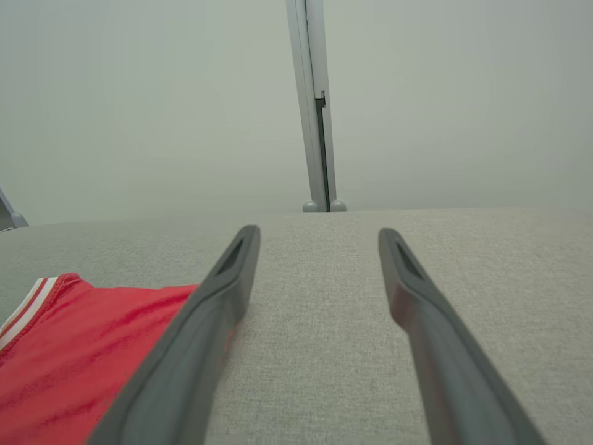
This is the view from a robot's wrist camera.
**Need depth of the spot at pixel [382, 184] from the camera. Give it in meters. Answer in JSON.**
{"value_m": 0.702}

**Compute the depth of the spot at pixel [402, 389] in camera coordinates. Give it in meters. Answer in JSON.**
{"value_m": 0.203}

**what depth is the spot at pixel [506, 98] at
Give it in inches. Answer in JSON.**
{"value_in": 21.7}

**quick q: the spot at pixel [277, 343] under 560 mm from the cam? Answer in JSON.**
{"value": true}

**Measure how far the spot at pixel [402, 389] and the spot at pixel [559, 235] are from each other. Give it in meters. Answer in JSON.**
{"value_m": 0.290}

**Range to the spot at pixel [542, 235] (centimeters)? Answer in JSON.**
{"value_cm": 33.3}

